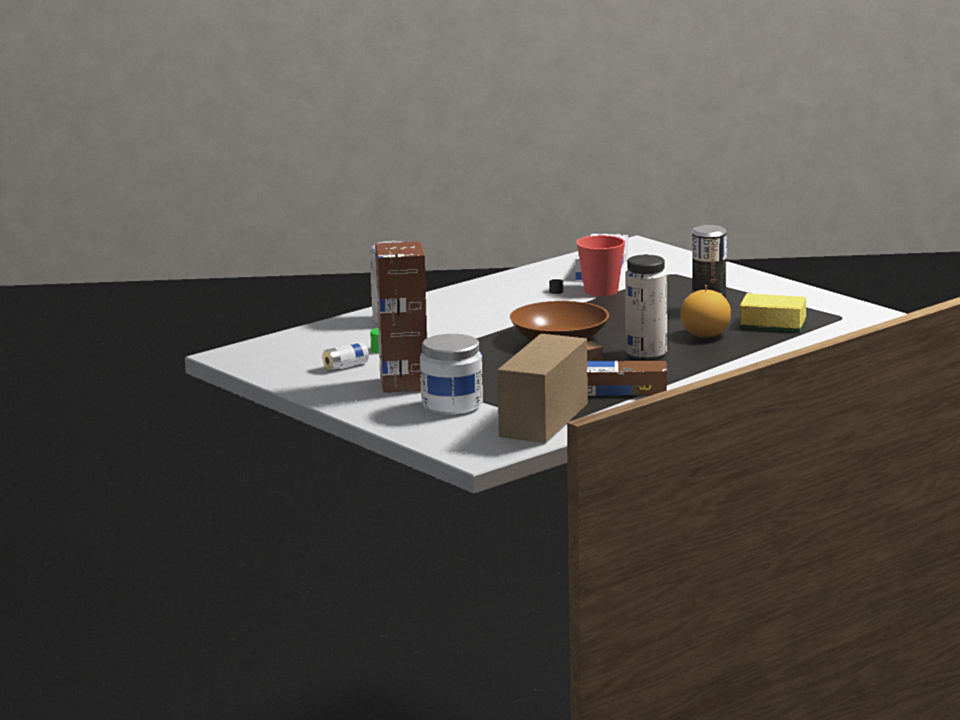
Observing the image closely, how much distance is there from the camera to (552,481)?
6165mm

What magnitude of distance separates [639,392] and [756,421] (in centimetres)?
30.0

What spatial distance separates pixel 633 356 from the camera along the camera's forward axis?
4.023 metres

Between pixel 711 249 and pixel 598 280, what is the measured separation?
22.2 centimetres

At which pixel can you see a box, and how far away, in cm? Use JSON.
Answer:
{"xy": [542, 387], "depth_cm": 367.6}

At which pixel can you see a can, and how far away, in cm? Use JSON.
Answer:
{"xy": [709, 258], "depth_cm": 417.3}

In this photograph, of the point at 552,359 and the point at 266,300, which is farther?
the point at 266,300

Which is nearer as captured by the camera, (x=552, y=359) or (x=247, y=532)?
(x=552, y=359)

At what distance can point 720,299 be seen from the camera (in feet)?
13.405

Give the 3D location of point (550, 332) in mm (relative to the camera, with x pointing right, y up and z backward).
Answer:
(104, 41, -4039)

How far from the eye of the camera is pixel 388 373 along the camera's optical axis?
12.794 feet

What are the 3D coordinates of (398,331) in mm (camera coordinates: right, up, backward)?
(-116, 40, -3881)

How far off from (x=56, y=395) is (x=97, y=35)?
118.9cm

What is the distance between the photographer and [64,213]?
7633mm

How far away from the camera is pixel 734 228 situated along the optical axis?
7.741 m

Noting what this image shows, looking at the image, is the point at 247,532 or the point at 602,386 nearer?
the point at 602,386

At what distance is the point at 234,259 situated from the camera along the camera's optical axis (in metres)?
7.699

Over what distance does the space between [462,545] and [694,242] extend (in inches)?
70.05

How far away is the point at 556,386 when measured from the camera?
371.6 cm
